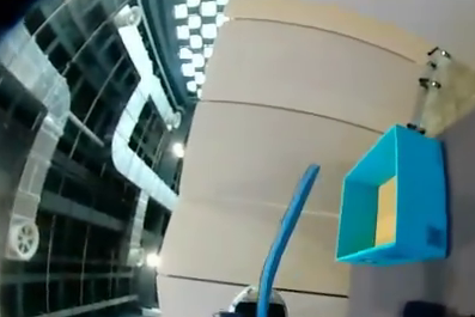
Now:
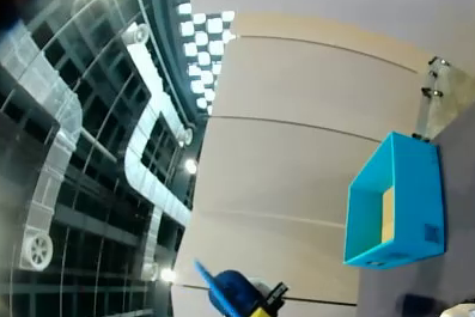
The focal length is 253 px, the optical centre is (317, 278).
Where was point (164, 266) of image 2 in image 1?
[150, 251]
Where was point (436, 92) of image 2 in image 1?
[433, 83]
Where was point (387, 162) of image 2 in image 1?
[388, 157]
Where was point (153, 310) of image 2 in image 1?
[139, 296]
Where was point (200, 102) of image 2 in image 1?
[190, 85]
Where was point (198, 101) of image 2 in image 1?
[187, 84]
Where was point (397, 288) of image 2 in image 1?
[395, 289]
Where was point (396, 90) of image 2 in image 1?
[394, 79]
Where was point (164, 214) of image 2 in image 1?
[151, 199]
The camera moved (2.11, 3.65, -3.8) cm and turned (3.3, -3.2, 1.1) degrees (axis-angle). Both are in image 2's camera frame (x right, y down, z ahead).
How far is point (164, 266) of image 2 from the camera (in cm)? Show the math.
Same point in image 1: (150, 251)
Lens distortion: too large to triangulate
Estimated depth ≈ 545.6 cm
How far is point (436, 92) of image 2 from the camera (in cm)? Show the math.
Same point in image 1: (433, 83)
Lens distortion: too large to triangulate
Estimated depth ≈ 157.0 cm
